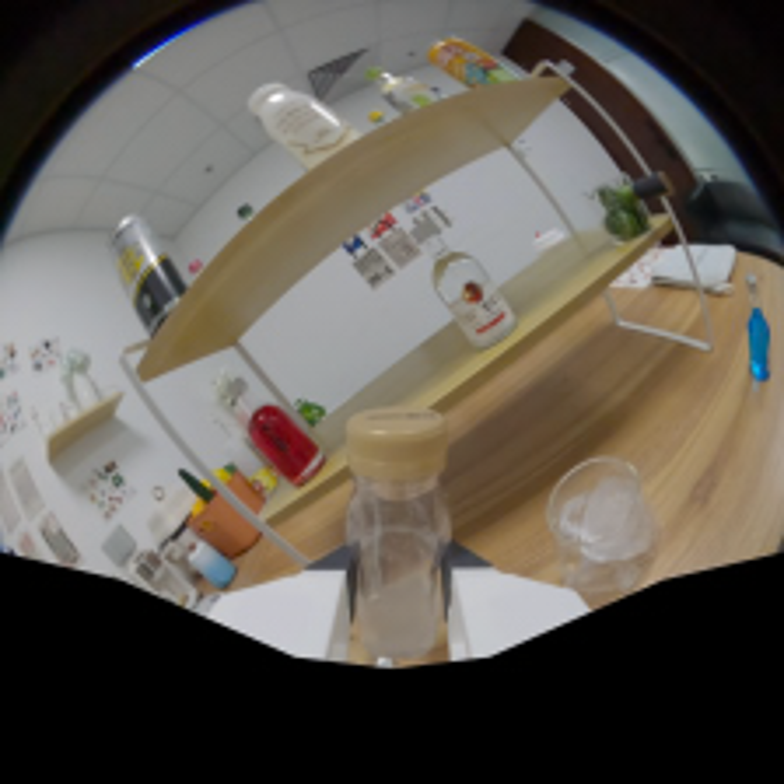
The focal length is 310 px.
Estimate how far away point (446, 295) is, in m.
0.20
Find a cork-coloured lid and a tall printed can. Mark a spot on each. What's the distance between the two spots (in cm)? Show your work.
Cork-coloured lid: pixel (397, 442), depth ~ 8.9 cm
Tall printed can: pixel (152, 278), depth ~ 17.9 cm
Gap across the image ~ 22.9 cm
Depth gap = 17.9 - 8.9 = 9.0 cm
Total distance = sqrt(gap across the image**2 + depth gap**2) = sqrt(22.9**2 + 9.0**2) = 24.6 cm
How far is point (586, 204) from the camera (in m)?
1.70
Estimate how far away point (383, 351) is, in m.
2.06
